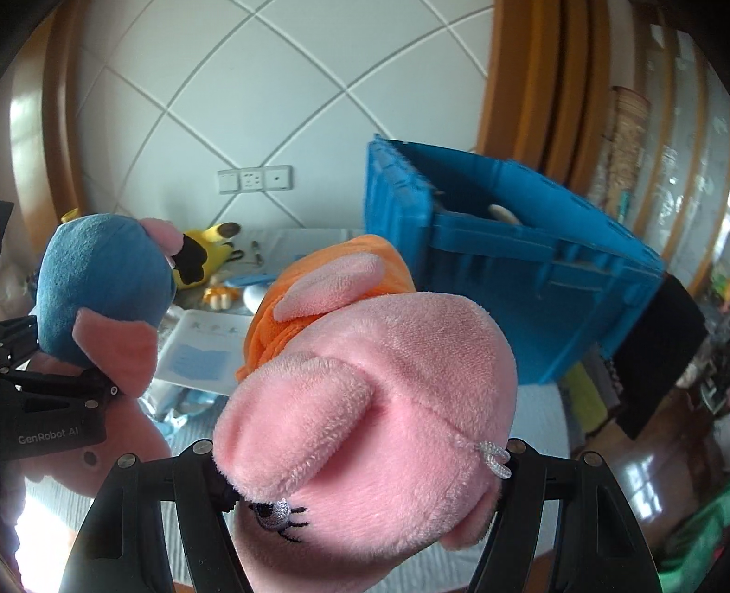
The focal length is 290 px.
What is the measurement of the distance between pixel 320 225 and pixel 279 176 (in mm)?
232

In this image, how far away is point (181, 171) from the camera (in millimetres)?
790

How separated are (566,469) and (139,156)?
4.078 ft

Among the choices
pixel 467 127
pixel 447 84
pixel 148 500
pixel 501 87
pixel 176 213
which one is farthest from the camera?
pixel 176 213

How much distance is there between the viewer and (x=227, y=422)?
0.07 m

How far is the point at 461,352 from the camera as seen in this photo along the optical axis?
0.253 feet

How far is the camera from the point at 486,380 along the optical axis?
73mm

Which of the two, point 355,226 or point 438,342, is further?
point 355,226

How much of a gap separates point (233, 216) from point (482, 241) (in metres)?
0.94

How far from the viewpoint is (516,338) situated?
13.49 inches

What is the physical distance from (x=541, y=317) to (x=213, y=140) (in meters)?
1.01

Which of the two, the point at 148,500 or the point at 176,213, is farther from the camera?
the point at 176,213

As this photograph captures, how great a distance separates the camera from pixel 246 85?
0.66 meters

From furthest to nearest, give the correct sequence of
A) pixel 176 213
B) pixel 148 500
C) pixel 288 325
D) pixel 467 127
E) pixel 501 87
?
pixel 176 213
pixel 467 127
pixel 501 87
pixel 288 325
pixel 148 500

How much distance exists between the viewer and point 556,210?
1.567ft

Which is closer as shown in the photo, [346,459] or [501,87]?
[346,459]

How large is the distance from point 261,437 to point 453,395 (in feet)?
0.16

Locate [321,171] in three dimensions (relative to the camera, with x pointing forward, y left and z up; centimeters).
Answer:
(87.7, 14.3, 41.7)

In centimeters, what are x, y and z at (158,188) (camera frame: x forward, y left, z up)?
(80.5, 76.3, 42.0)

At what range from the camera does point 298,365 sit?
0.242 feet

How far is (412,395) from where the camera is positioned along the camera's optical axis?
2.65 inches

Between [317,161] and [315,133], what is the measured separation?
9.7 cm

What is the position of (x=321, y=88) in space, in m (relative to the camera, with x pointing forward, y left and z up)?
(0.701, 0.128, 0.642)
